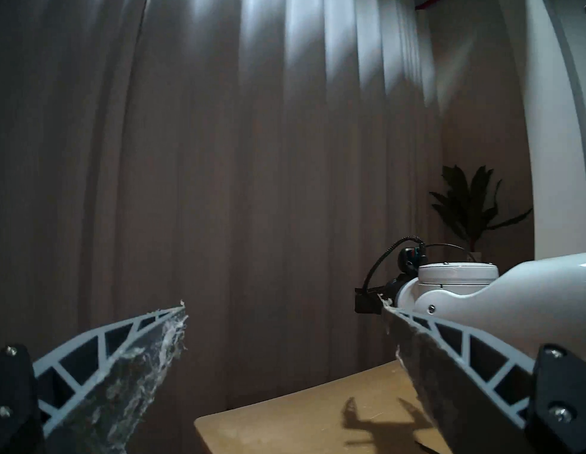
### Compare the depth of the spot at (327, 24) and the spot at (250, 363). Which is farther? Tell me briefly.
The spot at (327, 24), it's more distant.

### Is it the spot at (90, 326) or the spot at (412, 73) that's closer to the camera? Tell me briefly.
It's the spot at (90, 326).

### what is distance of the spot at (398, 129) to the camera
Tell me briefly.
Around 1.65 metres.

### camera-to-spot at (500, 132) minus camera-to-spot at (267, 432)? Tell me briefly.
About 1.26 metres.

